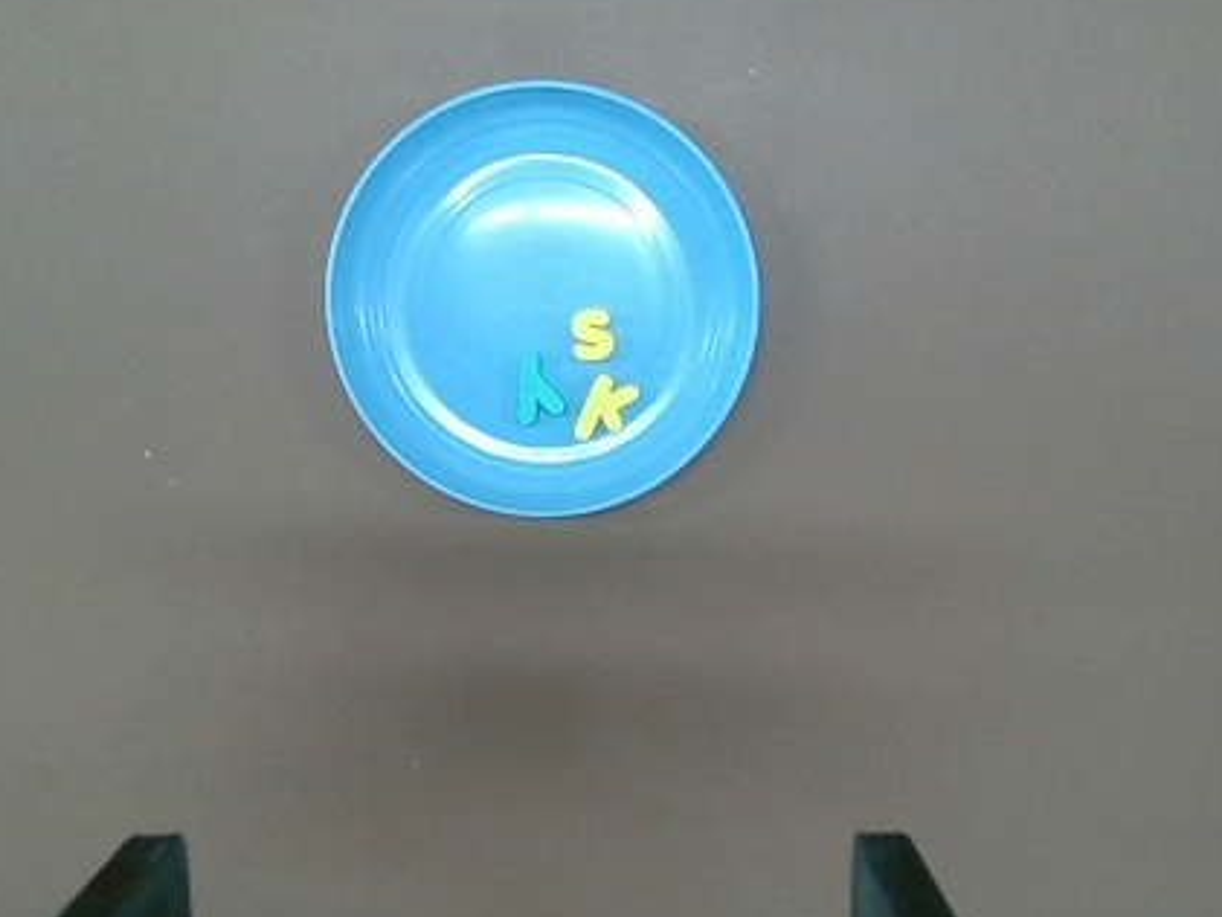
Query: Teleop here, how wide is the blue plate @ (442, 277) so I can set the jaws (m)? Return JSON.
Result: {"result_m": 0.199}
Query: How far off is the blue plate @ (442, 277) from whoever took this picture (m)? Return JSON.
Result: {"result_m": 0.528}
